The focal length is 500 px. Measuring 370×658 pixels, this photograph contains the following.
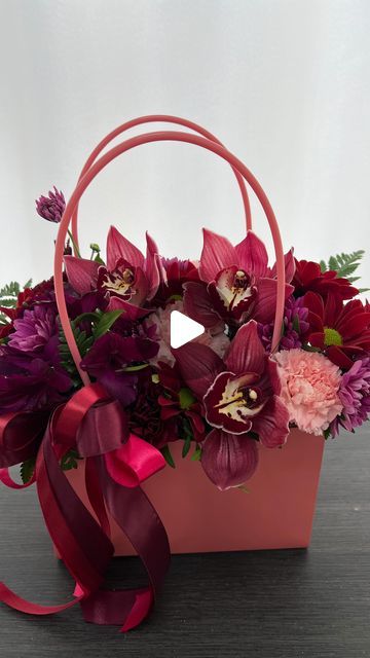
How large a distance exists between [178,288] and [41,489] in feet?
0.82

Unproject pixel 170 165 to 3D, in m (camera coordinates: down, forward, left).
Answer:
(-0.41, 1.26, 0.04)

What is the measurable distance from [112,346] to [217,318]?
116 millimetres

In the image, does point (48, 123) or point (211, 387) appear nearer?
point (211, 387)

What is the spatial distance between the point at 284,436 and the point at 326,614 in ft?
0.67

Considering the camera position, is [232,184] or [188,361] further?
[232,184]

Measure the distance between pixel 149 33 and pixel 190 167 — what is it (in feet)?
1.01

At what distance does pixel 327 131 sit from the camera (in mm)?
1245

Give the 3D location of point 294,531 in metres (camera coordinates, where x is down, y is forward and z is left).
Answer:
(0.23, 0.58, -0.13)

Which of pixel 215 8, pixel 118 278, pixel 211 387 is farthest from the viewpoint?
pixel 215 8

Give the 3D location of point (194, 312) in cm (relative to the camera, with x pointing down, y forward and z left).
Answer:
(-2, 51, -1)

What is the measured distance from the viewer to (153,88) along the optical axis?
1.19 metres

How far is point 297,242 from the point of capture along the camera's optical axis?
1.34 metres

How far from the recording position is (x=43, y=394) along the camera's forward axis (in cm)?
48

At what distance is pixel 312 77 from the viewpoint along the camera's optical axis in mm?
1185

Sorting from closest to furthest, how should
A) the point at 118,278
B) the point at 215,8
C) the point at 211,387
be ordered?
the point at 211,387, the point at 118,278, the point at 215,8

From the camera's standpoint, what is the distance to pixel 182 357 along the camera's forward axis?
1.54ft

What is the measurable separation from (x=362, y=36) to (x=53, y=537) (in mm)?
1226

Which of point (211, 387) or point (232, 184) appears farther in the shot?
point (232, 184)

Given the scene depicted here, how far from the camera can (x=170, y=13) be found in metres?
1.13

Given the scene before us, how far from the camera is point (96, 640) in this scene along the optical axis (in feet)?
1.59

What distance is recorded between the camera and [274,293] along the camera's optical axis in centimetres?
50

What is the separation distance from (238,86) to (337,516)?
0.99m
